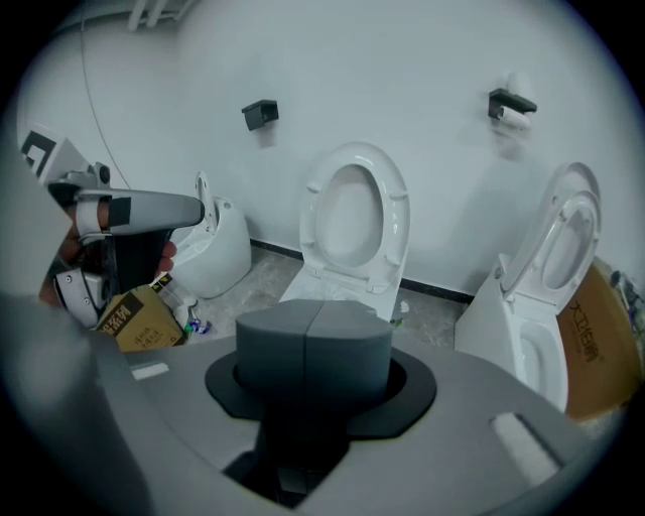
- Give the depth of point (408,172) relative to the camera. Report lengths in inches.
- 22.4 inches
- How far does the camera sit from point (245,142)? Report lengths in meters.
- 0.804 meters
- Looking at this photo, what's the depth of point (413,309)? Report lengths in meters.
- 0.833 meters
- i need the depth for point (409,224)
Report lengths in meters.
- 0.376 meters
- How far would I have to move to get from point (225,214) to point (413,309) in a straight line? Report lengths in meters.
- 1.343 meters
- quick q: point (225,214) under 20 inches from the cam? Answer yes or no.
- no
